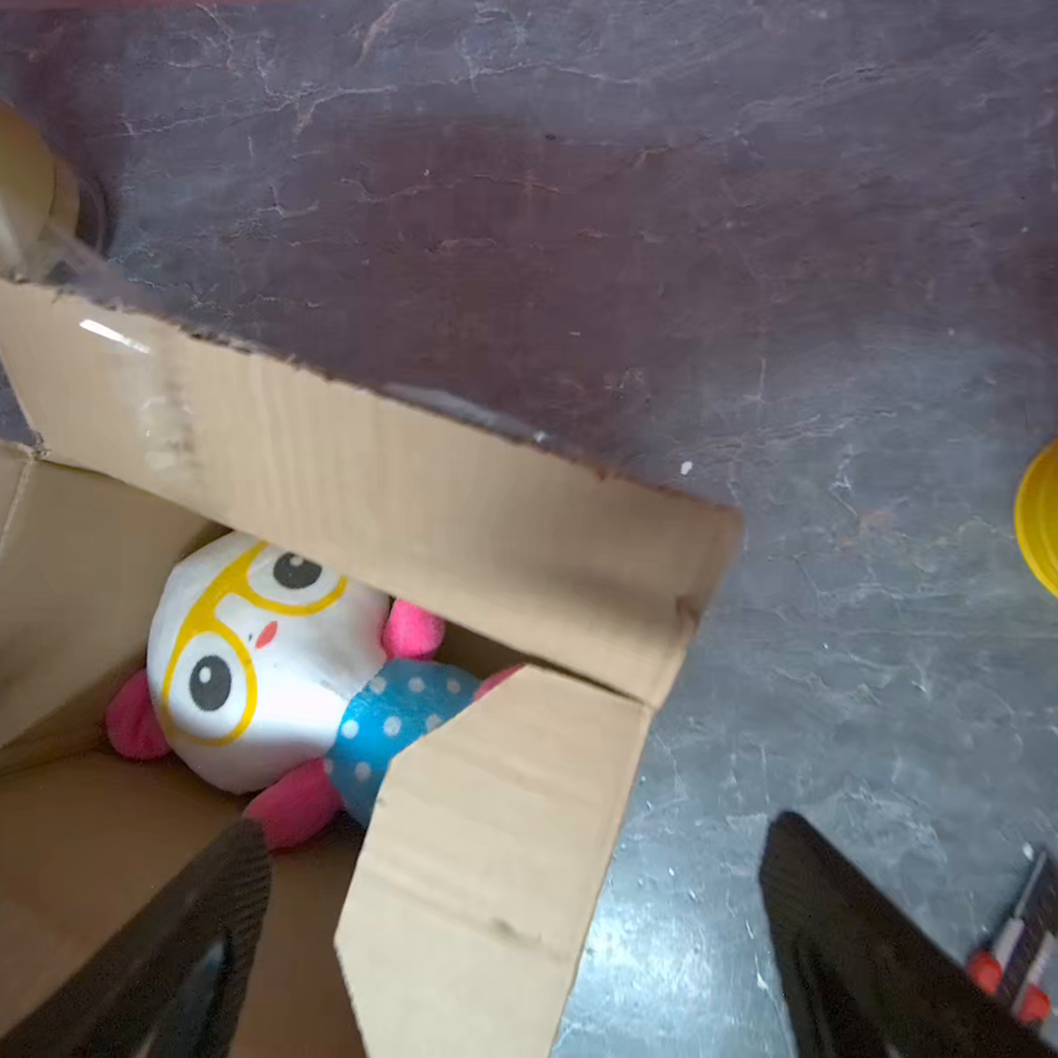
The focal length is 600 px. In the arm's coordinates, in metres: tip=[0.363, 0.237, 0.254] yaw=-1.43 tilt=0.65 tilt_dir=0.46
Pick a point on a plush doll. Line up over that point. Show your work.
Plush doll: at (290, 685)
Where the gripper would land: (561, 746)
Error right in the picture ≈ -0.125 m
Error up in the picture ≈ 0.006 m
Picture right, in the arm's axes = (cos(yaw), sin(yaw)) = (cos(-1.43), sin(-1.43)) = (0.140, -0.990)
Picture up, in the arm's axes = (-sin(yaw), cos(yaw)) = (0.990, 0.140)
Move = error right × picture right + error up × picture up = -0.125 × (0.140, -0.990) + 0.006 × (0.990, 0.140) = (-0.012, 0.125) m
Goal = tip + move = (0.363, 0.237) + (-0.012, 0.125) = (0.351, 0.362) m
Length of the move = √((-0.012)² + 0.125²) = 0.126 m
Lined up before moving (within 0.02 m)? 0.126 ≥ 0.02, so no
